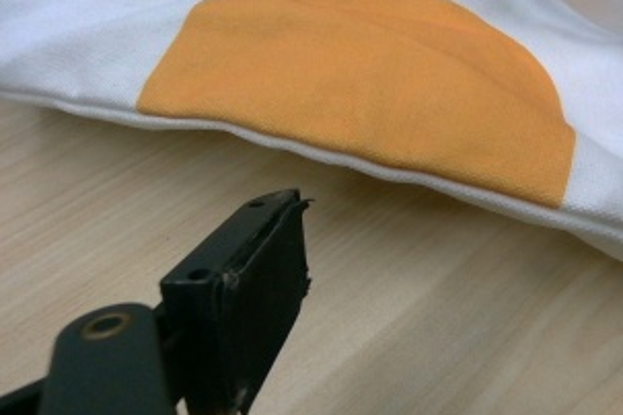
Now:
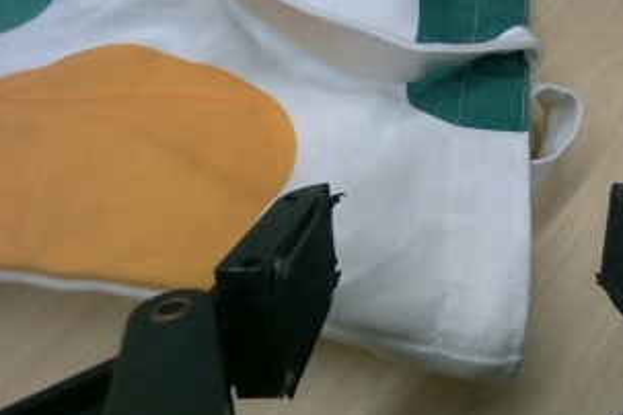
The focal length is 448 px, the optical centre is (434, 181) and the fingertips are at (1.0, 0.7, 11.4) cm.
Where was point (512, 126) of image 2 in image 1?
out of view
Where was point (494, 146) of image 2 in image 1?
out of view
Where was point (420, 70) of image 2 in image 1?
out of view
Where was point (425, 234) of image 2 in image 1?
out of view
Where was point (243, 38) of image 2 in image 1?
out of view
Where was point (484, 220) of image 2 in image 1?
out of view
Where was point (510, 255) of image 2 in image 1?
out of view
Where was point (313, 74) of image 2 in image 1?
[550, 23]
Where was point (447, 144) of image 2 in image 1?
out of view
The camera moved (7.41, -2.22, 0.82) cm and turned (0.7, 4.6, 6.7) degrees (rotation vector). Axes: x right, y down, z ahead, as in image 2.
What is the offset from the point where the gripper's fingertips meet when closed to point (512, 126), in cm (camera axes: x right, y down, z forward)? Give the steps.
In image 1: out of view, so can't triangulate
Depth ≈ 15.3 cm
Right of the camera = (x − centre x) × depth / focal length = (512 − 434) × 15.3 / 448 = 2.7 cm
Down from the camera = (y − centre y) × depth / focal length = (126 − 181) × 15.3 / 448 = -1.9 cm
From the fingertips = (right, down, depth) − fingertips = (2.7, -1.9, 15.3) − (1.0, 0.7, 11.4) = (1.7, -2.6, 3.9) cm
Between the fingers? no
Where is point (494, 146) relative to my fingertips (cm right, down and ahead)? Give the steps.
In image 1: out of view, so can't triangulate
Depth ≈ 14.8 cm
Right of the camera = (x − centre x) × depth / focal length = (494 − 434) × 14.8 / 448 = 2.0 cm
Down from the camera = (y − centre y) × depth / focal length = (146 − 181) × 14.8 / 448 = -1.2 cm
From the fingertips = (right, down, depth) − fingertips = (2.0, -1.2, 14.8) − (1.0, 0.7, 11.4) = (1.0, -1.9, 3.4) cm
Between the fingers? no
